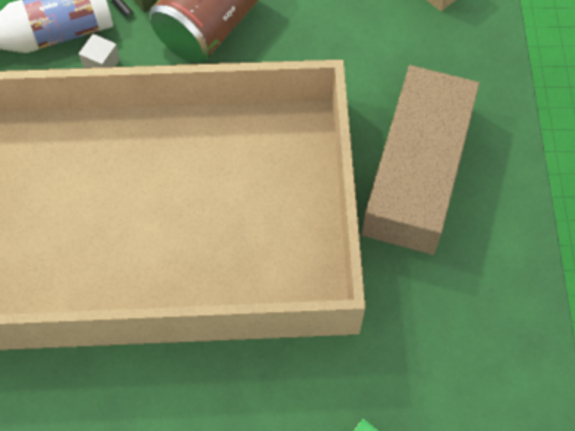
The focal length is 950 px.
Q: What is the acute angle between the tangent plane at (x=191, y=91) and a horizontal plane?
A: 90 degrees.
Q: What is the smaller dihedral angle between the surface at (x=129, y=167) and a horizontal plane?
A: 0 degrees.
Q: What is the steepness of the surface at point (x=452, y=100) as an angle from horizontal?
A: 0 degrees.
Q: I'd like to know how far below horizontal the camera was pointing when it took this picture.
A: 63 degrees.
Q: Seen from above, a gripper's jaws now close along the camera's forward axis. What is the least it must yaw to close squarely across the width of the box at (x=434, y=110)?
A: 73 degrees.
